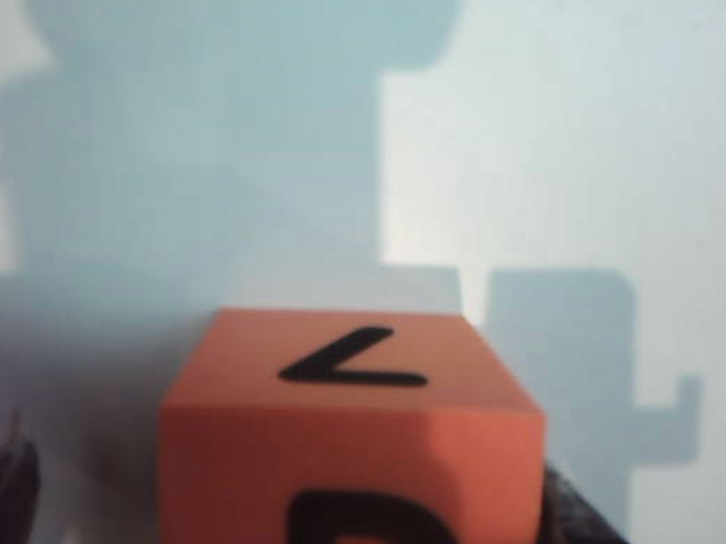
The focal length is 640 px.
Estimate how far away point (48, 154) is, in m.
0.129
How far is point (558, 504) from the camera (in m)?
0.083
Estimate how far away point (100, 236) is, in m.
0.131
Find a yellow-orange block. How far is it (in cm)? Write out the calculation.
Location: (316, 425)
Edges: (160, 426), (543, 426)
Apparent size = 543 − 160 = 383 px
Physical size ≈ 4.9 cm
Depth = focal length × physical size ÷ apparent size = 640 × 4.9 ÷ 383 = 8.2 cm
